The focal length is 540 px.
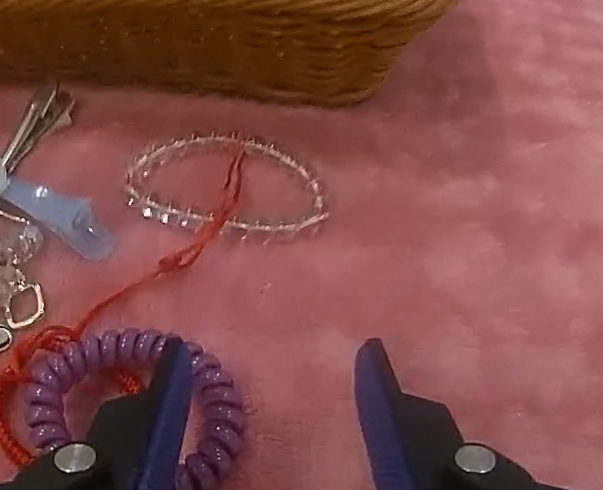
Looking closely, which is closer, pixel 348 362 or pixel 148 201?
pixel 348 362

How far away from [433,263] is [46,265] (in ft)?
0.402

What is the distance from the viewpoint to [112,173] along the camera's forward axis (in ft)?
0.606

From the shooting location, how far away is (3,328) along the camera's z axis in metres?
0.143

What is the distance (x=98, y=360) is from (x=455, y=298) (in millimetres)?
103

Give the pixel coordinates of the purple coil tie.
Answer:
(221, 408)

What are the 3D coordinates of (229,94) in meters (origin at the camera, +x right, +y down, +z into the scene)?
(-0.030, -0.063, 0.217)

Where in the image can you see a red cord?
(53,340)

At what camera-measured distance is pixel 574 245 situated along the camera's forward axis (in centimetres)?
17.3

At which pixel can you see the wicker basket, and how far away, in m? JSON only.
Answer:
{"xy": [157, 26], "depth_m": 0.181}

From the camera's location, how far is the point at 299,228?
174mm

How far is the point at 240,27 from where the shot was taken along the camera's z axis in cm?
17.5

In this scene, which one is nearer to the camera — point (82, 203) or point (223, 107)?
point (82, 203)

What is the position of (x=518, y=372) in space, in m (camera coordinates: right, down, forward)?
(0.061, 0.036, 0.141)

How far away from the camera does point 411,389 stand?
0.137 m

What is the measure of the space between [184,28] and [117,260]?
8.6 cm

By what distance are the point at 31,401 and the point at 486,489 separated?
0.347 ft

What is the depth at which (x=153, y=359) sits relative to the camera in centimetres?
13.4

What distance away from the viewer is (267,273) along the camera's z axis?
0.162 metres

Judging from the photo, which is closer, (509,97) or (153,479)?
(153,479)
